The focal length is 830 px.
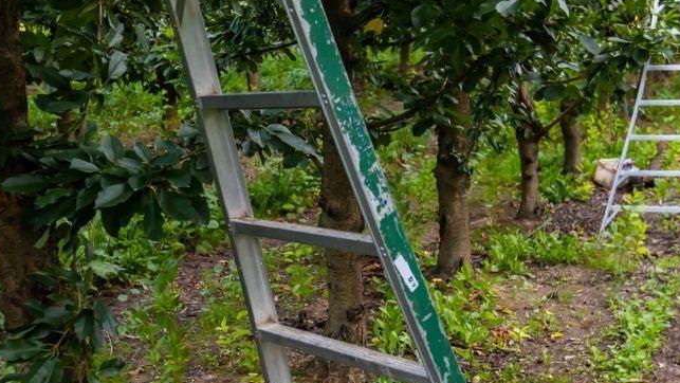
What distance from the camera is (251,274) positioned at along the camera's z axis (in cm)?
202

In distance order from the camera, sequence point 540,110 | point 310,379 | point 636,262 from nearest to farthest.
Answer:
1. point 310,379
2. point 636,262
3. point 540,110

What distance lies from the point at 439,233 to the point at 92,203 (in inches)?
162

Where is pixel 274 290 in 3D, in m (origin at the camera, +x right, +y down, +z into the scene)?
(-0.39, 0.58, 4.92)

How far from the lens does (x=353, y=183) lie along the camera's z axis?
1.59m

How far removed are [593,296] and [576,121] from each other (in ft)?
10.7

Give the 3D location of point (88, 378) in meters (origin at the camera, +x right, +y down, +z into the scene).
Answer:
(-0.56, 0.41, 1.85)

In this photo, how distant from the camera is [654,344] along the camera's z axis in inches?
172

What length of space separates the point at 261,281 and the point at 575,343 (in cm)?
280

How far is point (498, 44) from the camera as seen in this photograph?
295cm

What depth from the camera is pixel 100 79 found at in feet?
6.54

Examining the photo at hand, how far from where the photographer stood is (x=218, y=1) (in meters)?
3.57

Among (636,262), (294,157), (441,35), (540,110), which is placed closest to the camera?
(294,157)

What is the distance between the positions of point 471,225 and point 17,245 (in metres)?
4.93

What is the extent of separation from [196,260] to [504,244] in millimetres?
2121

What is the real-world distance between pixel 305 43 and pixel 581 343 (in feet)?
10.8

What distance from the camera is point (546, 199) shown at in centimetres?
737

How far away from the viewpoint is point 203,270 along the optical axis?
5.50 metres

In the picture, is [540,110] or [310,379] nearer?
[310,379]

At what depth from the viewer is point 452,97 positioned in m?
3.41

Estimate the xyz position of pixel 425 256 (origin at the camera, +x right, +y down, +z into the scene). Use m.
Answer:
(0.57, 0.43, 5.60)

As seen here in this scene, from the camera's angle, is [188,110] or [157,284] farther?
[188,110]

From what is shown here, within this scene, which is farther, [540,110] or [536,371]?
[540,110]
